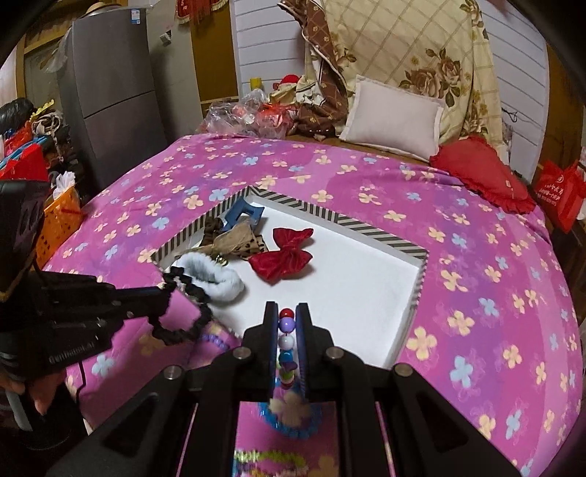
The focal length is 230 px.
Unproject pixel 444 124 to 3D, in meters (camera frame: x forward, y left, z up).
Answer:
(0.657, -0.695, 0.544)

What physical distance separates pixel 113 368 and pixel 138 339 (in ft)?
0.191

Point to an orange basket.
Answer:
(60, 220)

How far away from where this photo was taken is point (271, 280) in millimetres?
289

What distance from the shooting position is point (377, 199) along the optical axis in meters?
0.423

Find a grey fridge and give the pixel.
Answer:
[110, 92]

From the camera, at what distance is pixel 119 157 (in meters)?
1.008

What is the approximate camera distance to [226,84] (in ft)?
3.498

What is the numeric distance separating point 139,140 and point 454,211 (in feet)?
5.246

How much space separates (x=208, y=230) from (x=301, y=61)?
1.077 m

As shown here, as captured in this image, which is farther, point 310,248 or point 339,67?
point 339,67

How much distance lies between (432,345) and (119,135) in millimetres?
1581

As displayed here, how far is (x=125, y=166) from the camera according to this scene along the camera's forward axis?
1.072m

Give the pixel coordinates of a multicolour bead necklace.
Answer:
(286, 341)

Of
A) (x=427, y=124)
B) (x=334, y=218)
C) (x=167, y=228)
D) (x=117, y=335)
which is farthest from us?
(x=427, y=124)

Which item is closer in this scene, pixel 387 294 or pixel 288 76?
pixel 387 294

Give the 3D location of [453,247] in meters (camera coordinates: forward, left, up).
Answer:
(0.310, -0.300, 0.006)

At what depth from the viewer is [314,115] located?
79.8 centimetres

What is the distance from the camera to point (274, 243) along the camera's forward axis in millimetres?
339

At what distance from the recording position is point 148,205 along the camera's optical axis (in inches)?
17.89
